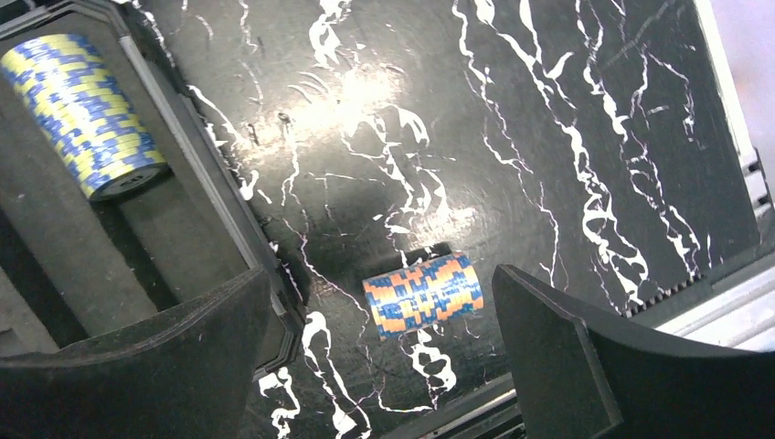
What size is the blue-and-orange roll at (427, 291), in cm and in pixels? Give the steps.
Real size ≈ 6.6 cm
Edge pixels: (372, 312), (475, 274)
Size in pixels = sqrt((475 - 372)^2 + (312 - 274)^2) = 110 px
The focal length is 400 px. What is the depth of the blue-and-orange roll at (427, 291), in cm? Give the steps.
Depth = focal length * real size / size in pixels = 400 * 6.6 / 110 = 24.0 cm
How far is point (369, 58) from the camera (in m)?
0.252
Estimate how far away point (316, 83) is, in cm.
25.0
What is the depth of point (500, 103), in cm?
26.6
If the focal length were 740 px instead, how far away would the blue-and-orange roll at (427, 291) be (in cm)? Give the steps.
Depth = focal length * real size / size in pixels = 740 * 6.6 / 110 = 44.4 cm
